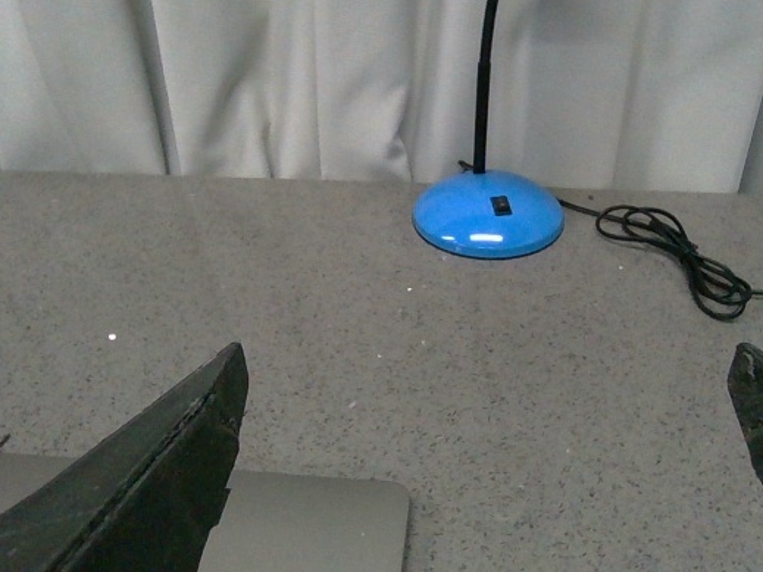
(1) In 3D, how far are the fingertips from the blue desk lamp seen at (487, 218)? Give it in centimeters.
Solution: 43.6
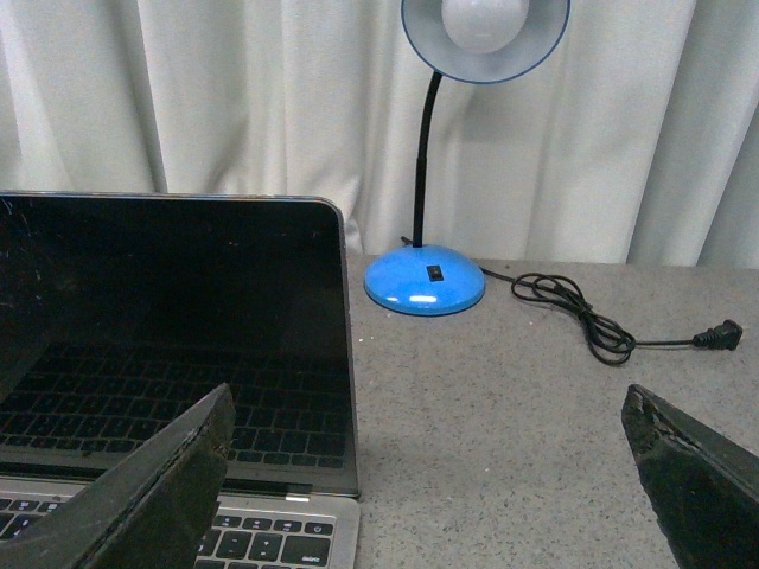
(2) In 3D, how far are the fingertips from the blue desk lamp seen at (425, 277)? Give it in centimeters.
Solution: 44.4
